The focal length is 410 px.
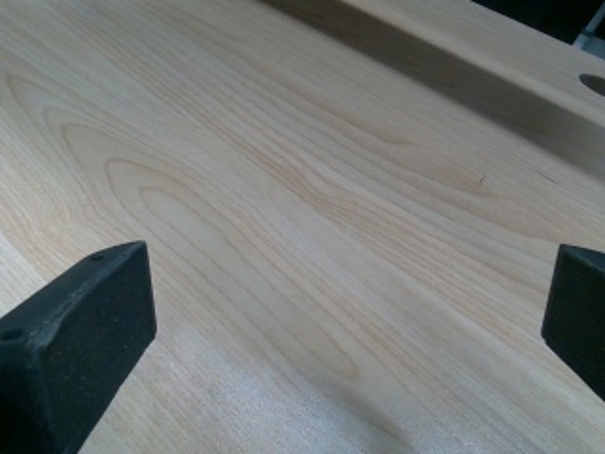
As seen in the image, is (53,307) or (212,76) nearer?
(53,307)

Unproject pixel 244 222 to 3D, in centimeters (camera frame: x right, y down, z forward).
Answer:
(-2.9, -0.2, 21.1)

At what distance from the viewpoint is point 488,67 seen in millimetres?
421

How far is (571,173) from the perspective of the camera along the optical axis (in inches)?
12.20

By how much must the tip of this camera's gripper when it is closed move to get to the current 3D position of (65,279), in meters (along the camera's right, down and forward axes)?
(-0.055, 0.003, -0.036)

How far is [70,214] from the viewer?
197 millimetres

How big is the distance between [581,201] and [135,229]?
0.292 metres

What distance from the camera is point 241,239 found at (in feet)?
0.669

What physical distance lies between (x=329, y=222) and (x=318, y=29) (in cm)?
25.7

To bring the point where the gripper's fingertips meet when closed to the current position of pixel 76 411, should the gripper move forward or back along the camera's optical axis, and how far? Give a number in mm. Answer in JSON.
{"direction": "back", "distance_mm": 44}

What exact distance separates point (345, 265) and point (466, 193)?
0.112 metres

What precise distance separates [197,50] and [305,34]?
4.31 inches

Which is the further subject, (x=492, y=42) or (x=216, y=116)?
(x=492, y=42)

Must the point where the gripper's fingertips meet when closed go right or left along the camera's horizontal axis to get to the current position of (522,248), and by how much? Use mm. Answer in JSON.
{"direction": "right", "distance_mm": 118}

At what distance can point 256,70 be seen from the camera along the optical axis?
0.317 metres

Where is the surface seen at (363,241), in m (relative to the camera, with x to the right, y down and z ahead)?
(0.033, 0.008, 0.217)

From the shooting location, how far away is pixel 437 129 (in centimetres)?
31.4

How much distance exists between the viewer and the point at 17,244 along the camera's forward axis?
181mm

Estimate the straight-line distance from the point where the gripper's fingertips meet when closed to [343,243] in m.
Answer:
0.102

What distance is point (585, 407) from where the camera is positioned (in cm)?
17.8

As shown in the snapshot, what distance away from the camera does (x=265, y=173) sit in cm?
23.9

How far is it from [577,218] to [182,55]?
0.305m

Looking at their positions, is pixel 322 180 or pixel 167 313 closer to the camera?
pixel 167 313

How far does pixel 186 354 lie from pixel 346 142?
6.88 inches

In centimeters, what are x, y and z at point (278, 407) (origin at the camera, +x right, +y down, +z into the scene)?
(-0.9, 6.7, 15.3)

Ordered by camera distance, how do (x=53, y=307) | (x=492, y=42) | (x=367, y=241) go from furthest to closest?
(x=492, y=42), (x=367, y=241), (x=53, y=307)

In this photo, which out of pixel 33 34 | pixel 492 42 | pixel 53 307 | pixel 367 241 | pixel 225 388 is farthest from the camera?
pixel 492 42
